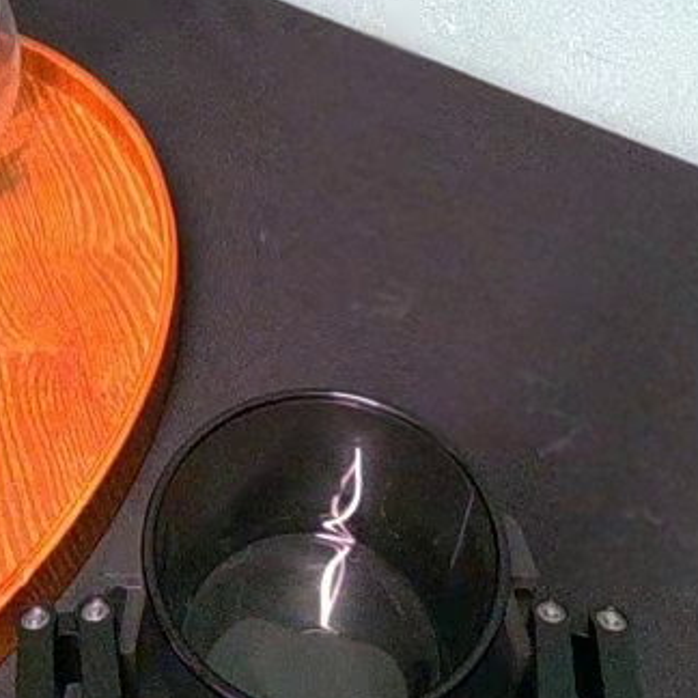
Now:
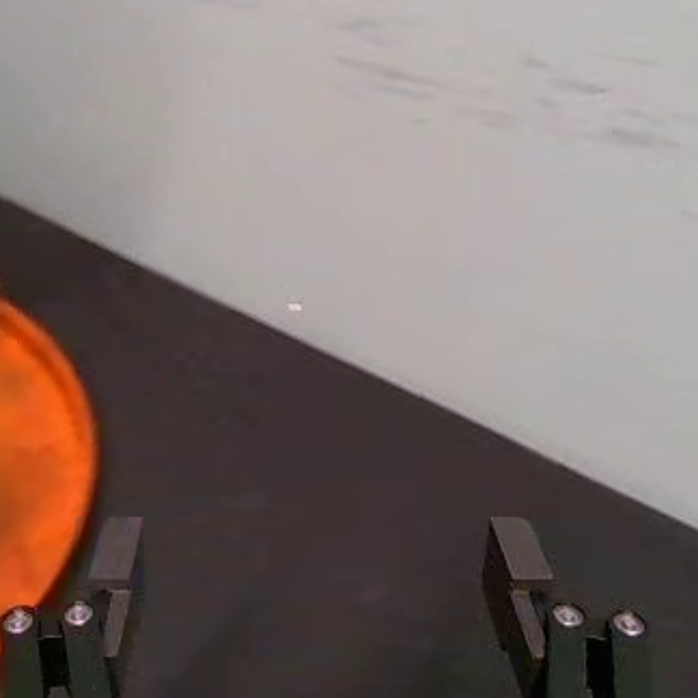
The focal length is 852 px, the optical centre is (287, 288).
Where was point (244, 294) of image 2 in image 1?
[382, 14]
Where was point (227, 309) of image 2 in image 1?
[361, 37]
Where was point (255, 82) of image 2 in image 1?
out of view
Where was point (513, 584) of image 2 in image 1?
on the gripper
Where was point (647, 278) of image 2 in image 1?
out of view
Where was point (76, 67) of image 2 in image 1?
out of view
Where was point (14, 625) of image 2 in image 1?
on the gripper
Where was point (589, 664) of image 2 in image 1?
on the gripper
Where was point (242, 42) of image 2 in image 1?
out of view
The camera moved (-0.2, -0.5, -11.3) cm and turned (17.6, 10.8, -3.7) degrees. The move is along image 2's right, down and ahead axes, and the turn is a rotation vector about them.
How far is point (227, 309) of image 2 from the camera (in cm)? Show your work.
Match in image 1: (361, 37)
Lens distortion: small
Corrected for the turn = (361, 37) rotated by (-17.6, -10.8, 3.7) degrees = (206, 306)
Parallax in x = 206 - 227 = -21 px
Pixels from centre = 206 - 287 = -81 px
Depth = (focal length * move right - pixels from centre * move ahead) / parallax = (852 * (-0.2) - (-81) * (-11.3)) / (-21) = (-170.4 - 915.3) / (-21) = -1085.7 / (-21) = 51.7 cm
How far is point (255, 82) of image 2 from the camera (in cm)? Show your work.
Match in image 1: out of view, so can't triangulate
Depth by eye ~ 46.2 cm
